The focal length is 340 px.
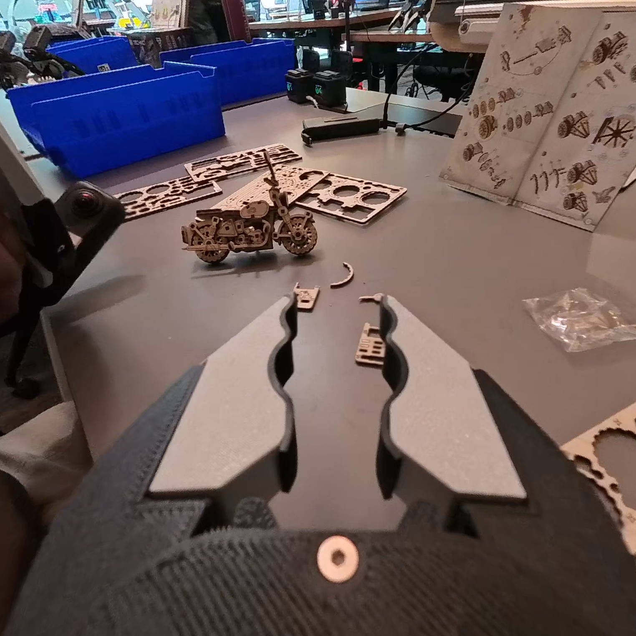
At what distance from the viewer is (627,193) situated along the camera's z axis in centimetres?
34.8

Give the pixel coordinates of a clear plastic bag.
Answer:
[586, 320]

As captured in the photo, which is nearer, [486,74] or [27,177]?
[27,177]

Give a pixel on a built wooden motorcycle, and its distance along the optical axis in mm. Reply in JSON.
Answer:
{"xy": [248, 229], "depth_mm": 321}

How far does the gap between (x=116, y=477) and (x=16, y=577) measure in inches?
7.07

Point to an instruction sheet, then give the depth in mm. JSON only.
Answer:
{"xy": [569, 112], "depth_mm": 310}

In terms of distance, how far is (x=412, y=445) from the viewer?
0.228 ft

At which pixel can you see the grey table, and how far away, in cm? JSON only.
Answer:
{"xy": [460, 273], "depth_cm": 28.5}

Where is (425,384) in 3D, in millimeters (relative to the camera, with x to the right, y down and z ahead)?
(28, 18, 85)

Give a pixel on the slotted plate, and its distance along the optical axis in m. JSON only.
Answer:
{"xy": [369, 347], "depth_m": 0.233}

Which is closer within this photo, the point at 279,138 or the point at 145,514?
the point at 145,514

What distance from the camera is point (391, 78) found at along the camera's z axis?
233.6cm

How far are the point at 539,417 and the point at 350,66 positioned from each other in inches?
31.19

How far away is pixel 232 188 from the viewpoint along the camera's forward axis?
47.7 centimetres

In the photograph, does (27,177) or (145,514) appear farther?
(27,177)

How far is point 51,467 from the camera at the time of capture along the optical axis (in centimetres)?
28.8

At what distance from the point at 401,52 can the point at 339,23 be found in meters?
0.446

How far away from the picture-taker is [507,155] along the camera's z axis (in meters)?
0.350

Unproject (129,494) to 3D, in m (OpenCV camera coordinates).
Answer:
(-0.034, 0.033, 0.064)

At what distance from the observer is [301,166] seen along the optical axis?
51.0 centimetres

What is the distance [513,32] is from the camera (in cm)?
32.2

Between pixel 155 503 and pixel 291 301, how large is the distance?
7.6cm
